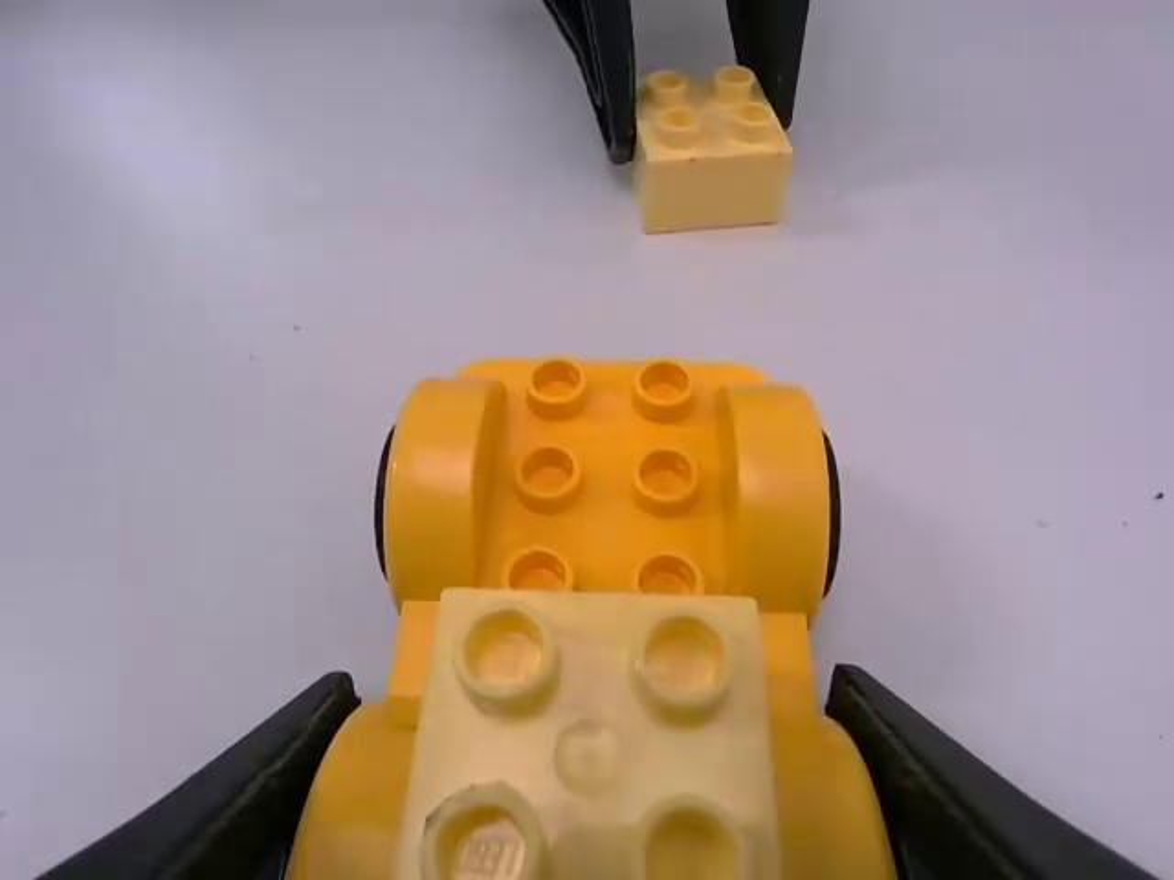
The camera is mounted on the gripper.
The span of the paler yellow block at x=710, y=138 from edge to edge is 3.3 cm.
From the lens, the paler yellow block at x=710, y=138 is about 15.6 cm away.
